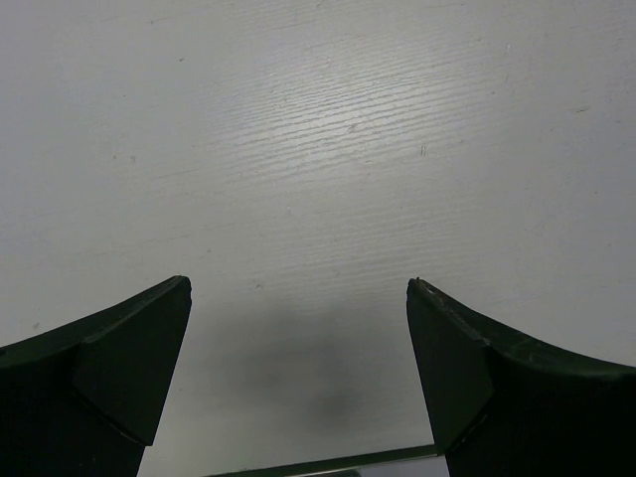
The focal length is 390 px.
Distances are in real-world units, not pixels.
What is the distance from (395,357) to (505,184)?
137 mm

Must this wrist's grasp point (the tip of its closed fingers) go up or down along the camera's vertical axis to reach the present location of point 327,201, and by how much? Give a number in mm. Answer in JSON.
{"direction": "up", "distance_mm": 44}

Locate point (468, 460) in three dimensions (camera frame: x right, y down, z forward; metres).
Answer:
(0.037, 0.051, 0.090)

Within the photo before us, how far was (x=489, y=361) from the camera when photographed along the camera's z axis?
0.260 feet

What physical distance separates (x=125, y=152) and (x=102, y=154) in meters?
0.02

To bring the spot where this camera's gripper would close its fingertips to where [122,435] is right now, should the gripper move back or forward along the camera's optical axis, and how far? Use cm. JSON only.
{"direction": "back", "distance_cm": 5.1}

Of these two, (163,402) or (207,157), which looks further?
(207,157)

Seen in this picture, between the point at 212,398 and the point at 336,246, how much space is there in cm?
14.2

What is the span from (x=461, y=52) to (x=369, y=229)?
12.8 centimetres

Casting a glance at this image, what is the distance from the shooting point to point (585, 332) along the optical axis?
0.26 meters

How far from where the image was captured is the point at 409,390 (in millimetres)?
271

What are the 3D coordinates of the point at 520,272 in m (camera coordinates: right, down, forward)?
(0.140, 0.020, 0.259)

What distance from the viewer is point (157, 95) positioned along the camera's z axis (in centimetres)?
26.3

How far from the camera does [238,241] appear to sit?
0.883 ft

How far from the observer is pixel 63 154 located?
27.1cm

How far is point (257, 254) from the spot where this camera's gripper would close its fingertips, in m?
0.12

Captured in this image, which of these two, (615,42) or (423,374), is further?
(615,42)

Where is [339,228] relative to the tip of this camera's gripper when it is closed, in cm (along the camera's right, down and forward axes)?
(2.5, -2.6, 11.4)

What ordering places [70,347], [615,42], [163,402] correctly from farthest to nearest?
[615,42] → [163,402] → [70,347]

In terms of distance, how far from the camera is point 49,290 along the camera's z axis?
0.28 m

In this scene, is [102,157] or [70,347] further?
[102,157]

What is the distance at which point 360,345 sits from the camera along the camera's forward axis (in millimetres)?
270

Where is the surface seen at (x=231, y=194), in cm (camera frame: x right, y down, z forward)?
(-5.4, -3.3, 26.7)

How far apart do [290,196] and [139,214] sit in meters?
0.11

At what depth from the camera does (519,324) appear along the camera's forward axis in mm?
262

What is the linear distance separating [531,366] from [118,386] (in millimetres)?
92

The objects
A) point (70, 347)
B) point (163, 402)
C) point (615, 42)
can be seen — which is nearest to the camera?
point (70, 347)
